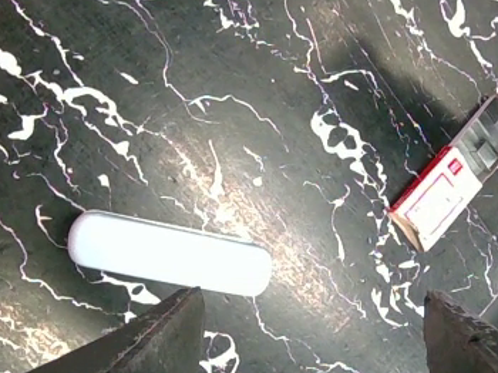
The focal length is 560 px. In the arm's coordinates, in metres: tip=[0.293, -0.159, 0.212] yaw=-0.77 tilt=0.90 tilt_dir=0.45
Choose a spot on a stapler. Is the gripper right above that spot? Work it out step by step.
Stapler: pixel (170, 252)
Where the gripper would land: (197, 257)
Offset right in the picture ≈ -0.013 m
Offset up in the picture ≈ 0.002 m
Picture right, in the arm's axes = (cos(yaw), sin(yaw)) = (cos(-0.77), sin(-0.77)) = (0.718, -0.696)
Picture up, in the arm's axes = (-sin(yaw), cos(yaw)) = (0.696, 0.718)
Move = offset right · picture right + offset up · picture up = -0.013 · (0.718, -0.696) + 0.002 · (0.696, 0.718) = (-0.008, 0.010) m
Target = tip + move = (0.293, -0.159) + (-0.008, 0.010) = (0.285, -0.149) m
Distance to move = √((-0.008)² + 0.010²) = 0.013 m
Lined up (within 0.02 m)? 0.013 < 0.02, so yes
